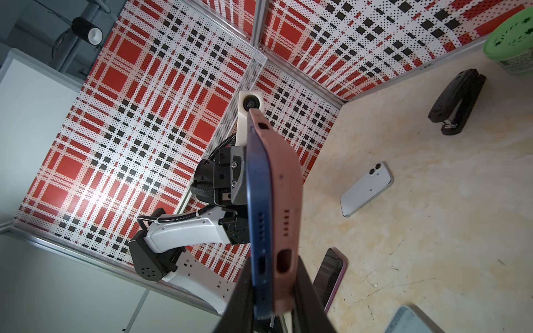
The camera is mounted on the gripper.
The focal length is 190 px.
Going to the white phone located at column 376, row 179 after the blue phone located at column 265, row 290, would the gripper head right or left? Right.
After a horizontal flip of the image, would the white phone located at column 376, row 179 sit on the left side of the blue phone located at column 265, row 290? Yes.
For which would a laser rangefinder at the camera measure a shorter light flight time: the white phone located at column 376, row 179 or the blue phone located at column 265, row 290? The blue phone.
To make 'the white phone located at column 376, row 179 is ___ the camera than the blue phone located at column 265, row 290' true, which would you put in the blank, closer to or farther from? Farther from.
